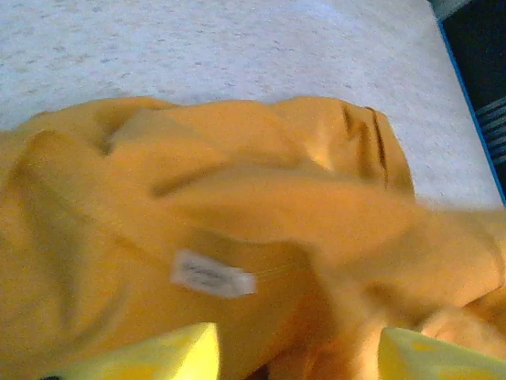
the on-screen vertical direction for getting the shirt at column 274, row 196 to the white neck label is down
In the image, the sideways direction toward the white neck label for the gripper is left.
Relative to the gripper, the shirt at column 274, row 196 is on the left.
